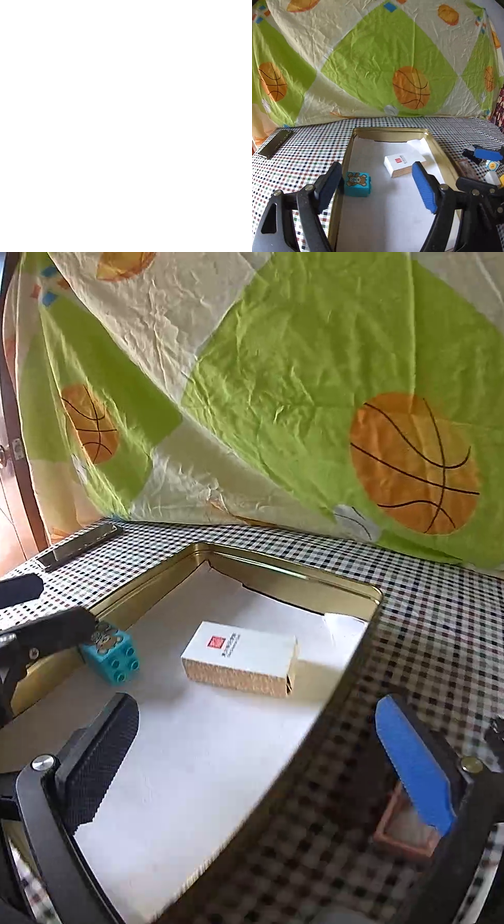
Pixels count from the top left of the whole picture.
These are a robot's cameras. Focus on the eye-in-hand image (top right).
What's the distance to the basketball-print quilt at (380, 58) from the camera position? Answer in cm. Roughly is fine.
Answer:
33 cm.
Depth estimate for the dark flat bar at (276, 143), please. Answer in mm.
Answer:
284 mm.
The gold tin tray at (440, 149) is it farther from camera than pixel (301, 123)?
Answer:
No.
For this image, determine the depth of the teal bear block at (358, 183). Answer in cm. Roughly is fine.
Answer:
16 cm.
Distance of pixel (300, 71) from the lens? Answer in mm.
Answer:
304 mm.
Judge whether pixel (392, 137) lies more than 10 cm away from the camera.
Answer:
Yes.
